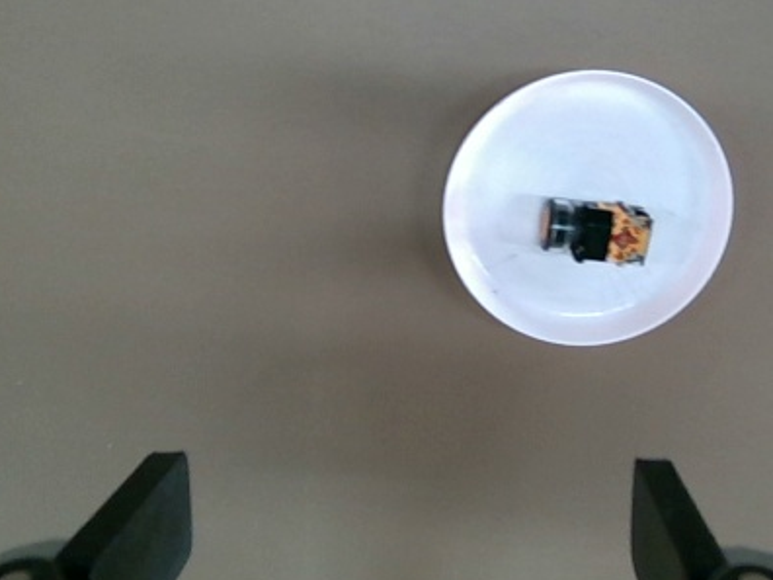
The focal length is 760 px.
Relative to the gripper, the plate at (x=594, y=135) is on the right.
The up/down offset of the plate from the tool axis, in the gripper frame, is 6.5 cm up.
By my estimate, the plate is 48.4 cm from the camera.
